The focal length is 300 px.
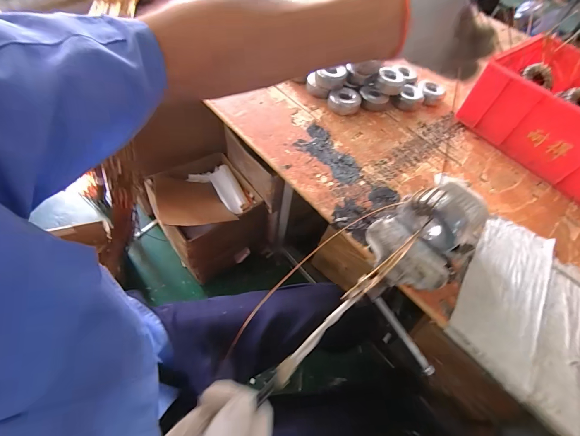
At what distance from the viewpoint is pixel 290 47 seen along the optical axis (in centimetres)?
27.9

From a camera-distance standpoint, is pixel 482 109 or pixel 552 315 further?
pixel 482 109

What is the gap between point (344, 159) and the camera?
617 mm

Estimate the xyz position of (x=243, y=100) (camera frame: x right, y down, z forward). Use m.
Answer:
(-0.109, -0.272, 0.693)

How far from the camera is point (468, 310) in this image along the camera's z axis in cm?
46.0

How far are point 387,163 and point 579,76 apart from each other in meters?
0.512

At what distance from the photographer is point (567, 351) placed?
0.433 m

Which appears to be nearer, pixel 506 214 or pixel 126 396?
pixel 126 396

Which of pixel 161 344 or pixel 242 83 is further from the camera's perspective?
pixel 161 344

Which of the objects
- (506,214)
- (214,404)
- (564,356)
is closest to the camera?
(214,404)

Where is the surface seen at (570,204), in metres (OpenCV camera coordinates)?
(0.568, -0.027, 0.604)

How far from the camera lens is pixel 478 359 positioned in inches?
16.55

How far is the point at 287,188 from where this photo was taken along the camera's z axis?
976 millimetres

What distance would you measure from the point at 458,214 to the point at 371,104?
0.447 metres

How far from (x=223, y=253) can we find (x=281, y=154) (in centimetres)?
58.9

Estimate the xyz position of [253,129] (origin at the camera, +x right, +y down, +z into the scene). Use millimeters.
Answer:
(-78, -190, 644)

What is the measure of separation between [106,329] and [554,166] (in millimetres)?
820

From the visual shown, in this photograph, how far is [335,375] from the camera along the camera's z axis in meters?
1.047

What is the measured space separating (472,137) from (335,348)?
27.07 inches

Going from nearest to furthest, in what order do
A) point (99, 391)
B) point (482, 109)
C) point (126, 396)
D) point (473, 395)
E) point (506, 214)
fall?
point (99, 391) < point (126, 396) < point (506, 214) < point (482, 109) < point (473, 395)

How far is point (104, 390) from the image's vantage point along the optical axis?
0.953ft

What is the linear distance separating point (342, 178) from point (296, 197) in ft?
2.205

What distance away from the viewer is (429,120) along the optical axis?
28.17 inches
